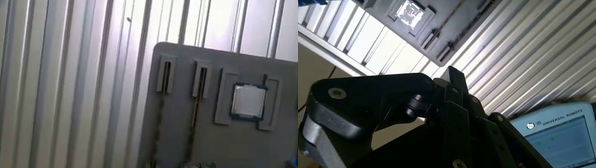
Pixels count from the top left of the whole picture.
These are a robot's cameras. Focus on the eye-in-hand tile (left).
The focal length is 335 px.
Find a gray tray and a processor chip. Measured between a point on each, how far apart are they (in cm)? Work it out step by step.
Gray tray: pixel (242, 154), depth ≈ 36.0 cm
Processor chip: pixel (247, 102), depth ≈ 34.4 cm
Gap in the image plane ≈ 5.7 cm
Depth gap = 36.0 - 34.4 = 1.6 cm
Total distance = √(gap in the image plane² + depth gap²) = √(5.7² + 1.6²) = 5.9 cm
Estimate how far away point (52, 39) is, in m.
0.35
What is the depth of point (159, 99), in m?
0.35
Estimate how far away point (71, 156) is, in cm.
36.1
